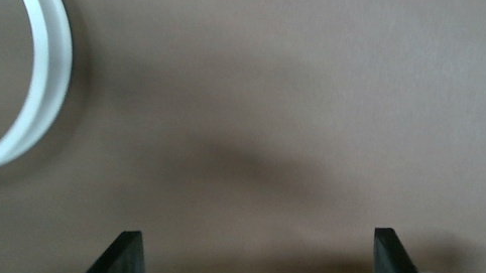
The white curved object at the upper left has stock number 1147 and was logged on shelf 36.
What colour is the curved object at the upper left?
It is white.

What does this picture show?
It shows a close, blurry view of a plain brownish-grey surface, with part of a white curved object at the upper left and two dark gripper tips at the bottom edge.

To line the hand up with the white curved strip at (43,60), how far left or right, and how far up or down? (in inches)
About 4.7 inches left and 2.9 inches up.

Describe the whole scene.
A plain brownish-grey surface fills most of the view, with soft dark shadows across its middle and bottom. A white curved piece enters from the upper left, cut off by the edge of the photo. Two dark tips, probably the gripper's fingers, poke in along the bottom edge.

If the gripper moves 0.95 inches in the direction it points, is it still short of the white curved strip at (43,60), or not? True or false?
True.

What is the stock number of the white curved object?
Its stock number is 1147.

